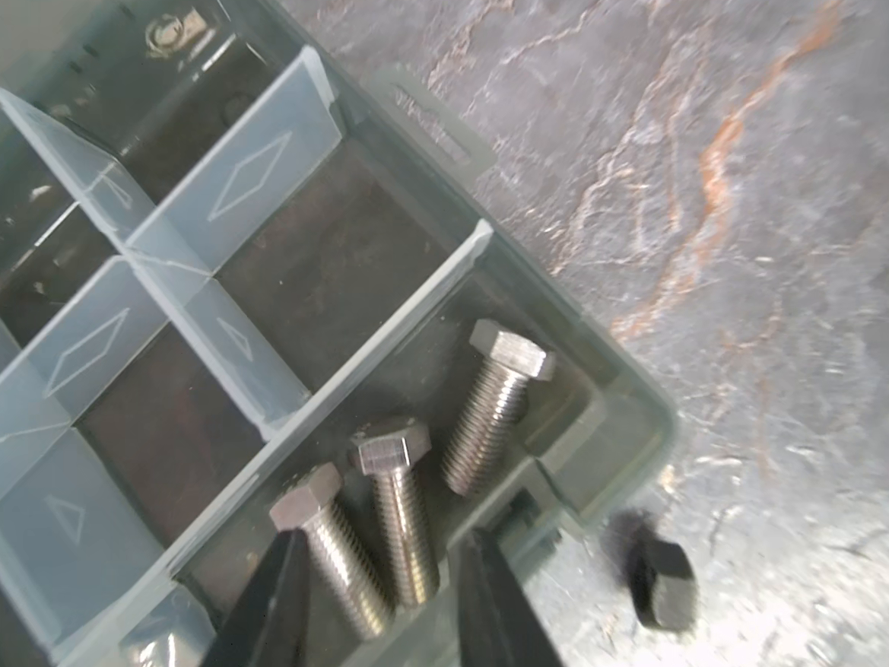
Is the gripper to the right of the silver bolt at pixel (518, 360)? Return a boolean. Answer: false
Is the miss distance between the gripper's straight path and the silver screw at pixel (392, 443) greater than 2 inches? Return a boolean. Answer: false
